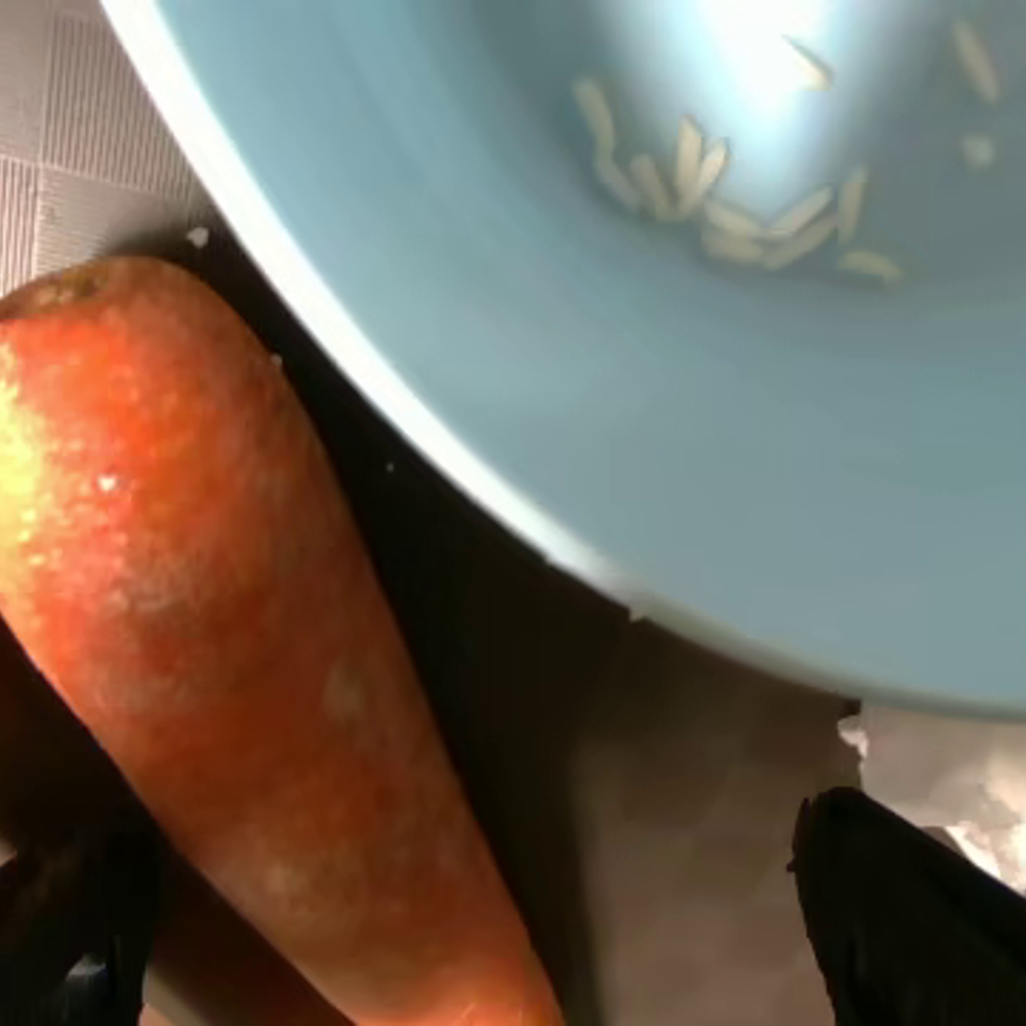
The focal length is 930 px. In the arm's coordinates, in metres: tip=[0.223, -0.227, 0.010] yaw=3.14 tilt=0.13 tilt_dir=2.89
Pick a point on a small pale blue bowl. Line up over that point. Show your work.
Small pale blue bowl: pixel (990, 488)
Going straight down, the gripper lands at: (470, 842)
Gap right in the image ≈ 0.037 m
Gap up in the image ≈ 0.045 m
Image right, in the arm's axes = (cos(yaw), sin(yaw)) = (cos(3.14), sin(3.14)) = (-1.000, 0.002)
Image up, in the arm's axes = (-sin(yaw), cos(yaw)) = (-0.002, -1.000)
Move = gap right * image right + gap up * image up = 0.037 * (-1.000, 0.002) + 0.045 * (-0.002, -1.000) = (-0.037, -0.045) m
Target = tip + move = (0.223, -0.227) + (-0.037, -0.045) = (0.186, -0.272) m
Length of the move = sqrt((-0.037)^2 + (-0.045)^2) = 0.058 m
Already lined up (within 0.02 m)? 0.058 >= 0.02, so no
